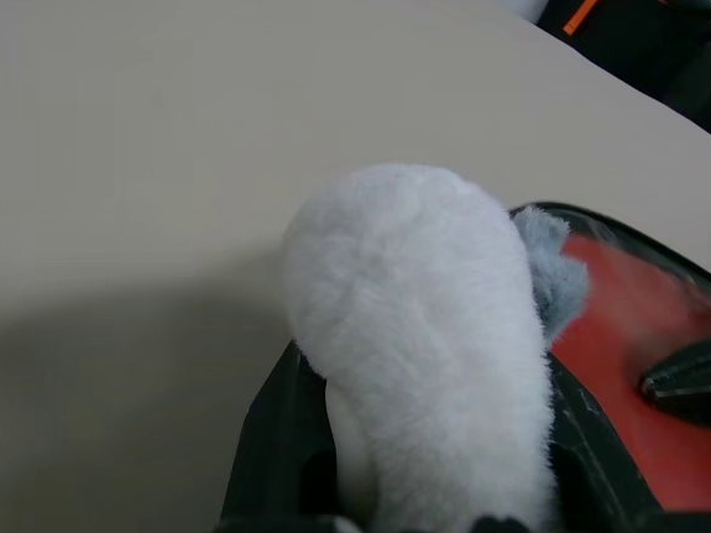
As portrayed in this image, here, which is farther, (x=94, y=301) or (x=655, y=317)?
(x=655, y=317)

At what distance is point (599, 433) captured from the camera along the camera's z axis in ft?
0.220

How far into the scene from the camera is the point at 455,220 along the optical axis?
0.235 feet

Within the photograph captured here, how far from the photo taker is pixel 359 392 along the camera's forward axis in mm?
64

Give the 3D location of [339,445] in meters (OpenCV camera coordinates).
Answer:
(-0.002, 0.024, 0.064)

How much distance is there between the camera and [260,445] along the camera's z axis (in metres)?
0.064

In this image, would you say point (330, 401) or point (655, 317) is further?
point (655, 317)

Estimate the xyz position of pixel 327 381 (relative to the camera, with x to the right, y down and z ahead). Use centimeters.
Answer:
(-0.4, 1.6, 6.9)

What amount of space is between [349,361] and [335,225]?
2.0cm

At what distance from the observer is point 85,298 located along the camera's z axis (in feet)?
0.392

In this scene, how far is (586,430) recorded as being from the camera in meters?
0.067

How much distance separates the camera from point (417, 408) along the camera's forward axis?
0.200ft

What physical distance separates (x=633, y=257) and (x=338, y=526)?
19.7 cm

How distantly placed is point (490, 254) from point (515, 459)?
0.028m

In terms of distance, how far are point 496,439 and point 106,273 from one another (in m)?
0.108

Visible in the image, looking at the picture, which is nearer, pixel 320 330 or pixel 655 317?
pixel 320 330

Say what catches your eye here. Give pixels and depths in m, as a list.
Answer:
- case [649,333]: 0.174 m

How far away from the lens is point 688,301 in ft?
0.658
